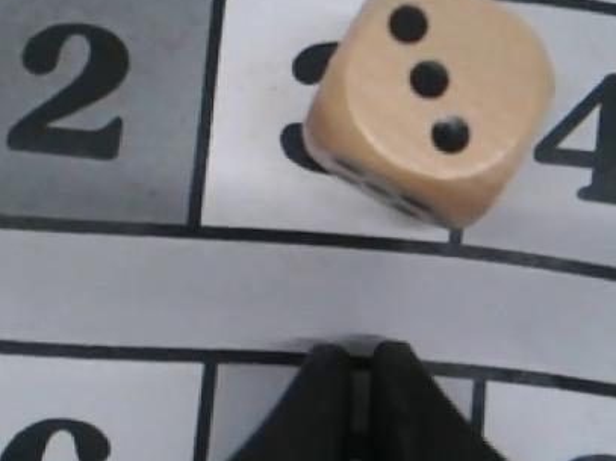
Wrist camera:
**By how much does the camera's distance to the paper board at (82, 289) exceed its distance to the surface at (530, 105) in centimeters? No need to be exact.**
3 cm

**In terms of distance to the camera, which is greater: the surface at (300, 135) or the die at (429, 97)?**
The surface at (300, 135)

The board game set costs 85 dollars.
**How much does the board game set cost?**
85 dollars

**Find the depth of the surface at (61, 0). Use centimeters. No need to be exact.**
13 cm

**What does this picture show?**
A light wooden die rests on a white and grey surface printed with black lines and numbers, with a blurry dark gripper at the bottom edge.

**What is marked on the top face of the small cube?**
It has three black dots in a diagonal row.

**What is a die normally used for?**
It is rolled to get a random number, usually in a game.

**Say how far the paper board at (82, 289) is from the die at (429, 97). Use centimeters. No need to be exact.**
7 cm

